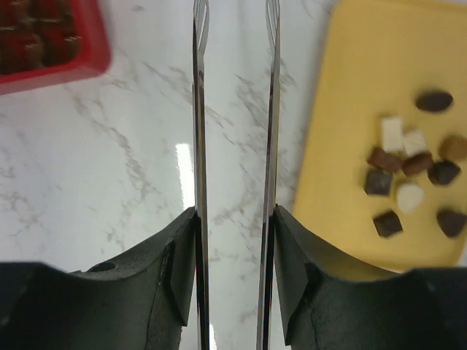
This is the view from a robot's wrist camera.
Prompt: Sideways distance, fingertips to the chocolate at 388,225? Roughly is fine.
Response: 18 centimeters to the right

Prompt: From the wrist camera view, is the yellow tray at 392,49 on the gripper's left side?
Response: No

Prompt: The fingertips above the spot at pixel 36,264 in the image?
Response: Yes

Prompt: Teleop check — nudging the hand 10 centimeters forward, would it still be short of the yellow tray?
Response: Yes

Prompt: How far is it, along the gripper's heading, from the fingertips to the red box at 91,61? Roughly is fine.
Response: Approximately 17 centimeters

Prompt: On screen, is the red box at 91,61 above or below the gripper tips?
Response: Above

